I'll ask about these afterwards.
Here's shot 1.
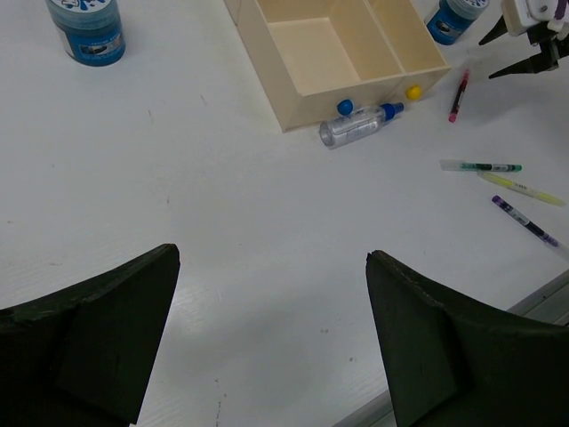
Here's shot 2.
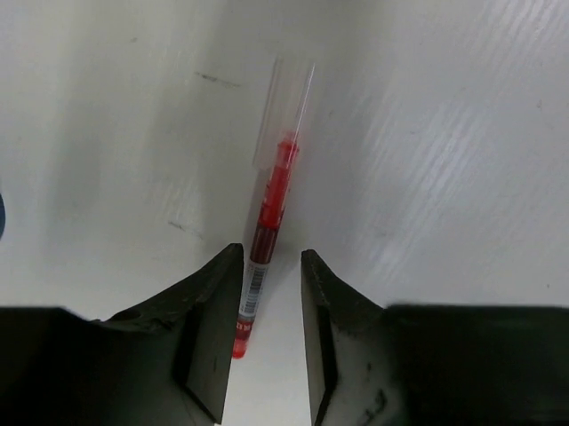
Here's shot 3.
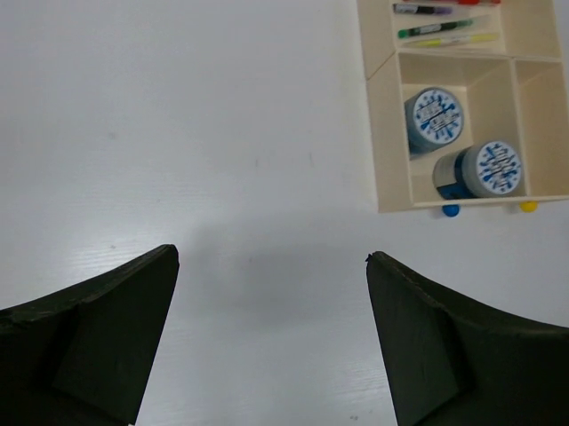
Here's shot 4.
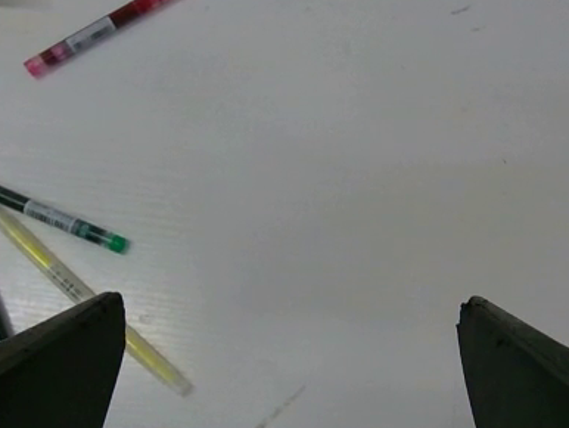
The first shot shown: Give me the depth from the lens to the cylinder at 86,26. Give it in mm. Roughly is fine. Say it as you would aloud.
Three hundred thirty-nine millimetres
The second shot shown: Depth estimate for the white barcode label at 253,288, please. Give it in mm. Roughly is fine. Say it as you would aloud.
One hundred sixty-three millimetres
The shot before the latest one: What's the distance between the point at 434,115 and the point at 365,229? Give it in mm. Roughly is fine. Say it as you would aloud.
One hundred forty-five millimetres
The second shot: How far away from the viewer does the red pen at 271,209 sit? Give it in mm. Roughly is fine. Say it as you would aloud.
One hundred forty-eight millimetres
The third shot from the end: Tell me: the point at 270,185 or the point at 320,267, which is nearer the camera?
The point at 320,267
